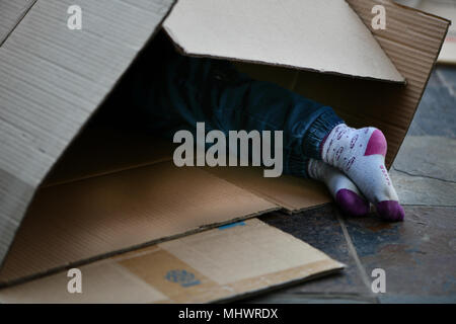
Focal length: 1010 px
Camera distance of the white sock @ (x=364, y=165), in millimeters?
1637 mm.

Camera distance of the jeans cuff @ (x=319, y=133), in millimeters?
1664 mm.

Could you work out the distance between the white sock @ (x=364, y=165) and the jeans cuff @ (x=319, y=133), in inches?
3.6 in.

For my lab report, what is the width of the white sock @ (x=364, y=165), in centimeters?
7.6 cm.

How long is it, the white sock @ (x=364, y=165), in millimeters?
185 mm.

